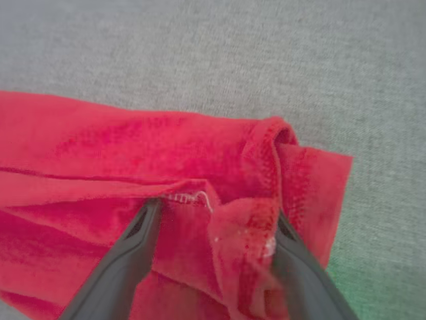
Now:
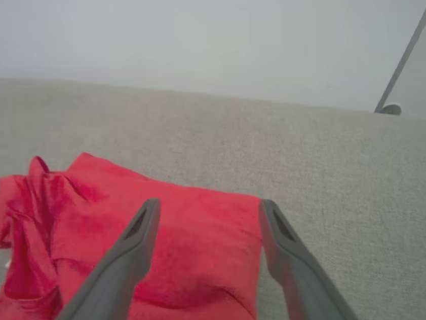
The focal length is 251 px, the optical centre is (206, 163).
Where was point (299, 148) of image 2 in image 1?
[341, 13]
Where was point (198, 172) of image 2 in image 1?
[146, 72]
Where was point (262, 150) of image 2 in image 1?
[268, 21]
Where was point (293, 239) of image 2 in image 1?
on the gripper
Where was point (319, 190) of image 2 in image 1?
[369, 98]
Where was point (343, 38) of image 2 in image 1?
out of view
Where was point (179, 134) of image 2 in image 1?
[123, 0]
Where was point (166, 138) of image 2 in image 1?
[100, 11]
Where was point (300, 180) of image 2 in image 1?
[333, 79]
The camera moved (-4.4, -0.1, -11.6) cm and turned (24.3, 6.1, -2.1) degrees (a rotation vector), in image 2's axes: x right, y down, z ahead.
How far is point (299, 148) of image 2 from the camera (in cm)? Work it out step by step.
In image 1: (341, 13)
Lens distortion: small
With the camera's turn undone = (341, 13) rotated by (-24.3, -6.1, 2.1) degrees = (296, 141)
Parallax in y = 141 - 148 = -7 px, too small to triangulate
Depth by eye ≈ 30.2 cm
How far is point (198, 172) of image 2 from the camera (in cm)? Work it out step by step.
In image 1: (146, 72)
Lens distortion: small
With the camera's turn undone = (146, 72) rotated by (-24.3, -6.1, 2.1) degrees = (123, 179)
Parallax in x = 123 - 198 = -75 px
Pixels from centre = 123 - 206 = -83 px
Depth = (focal length * move right - pixels from centre * move ahead) / parallax = (251 * (-4.4) - (-83) * (-11.6)) / (-75) = (-1104.4 - 962.8) / (-75) = -2067.2 / (-75) = 27.6 cm
